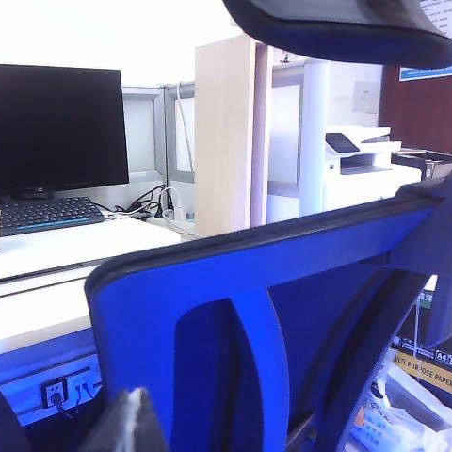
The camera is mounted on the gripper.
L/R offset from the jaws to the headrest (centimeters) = right by 12
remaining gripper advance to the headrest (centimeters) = 26
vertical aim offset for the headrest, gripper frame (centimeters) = up by 6
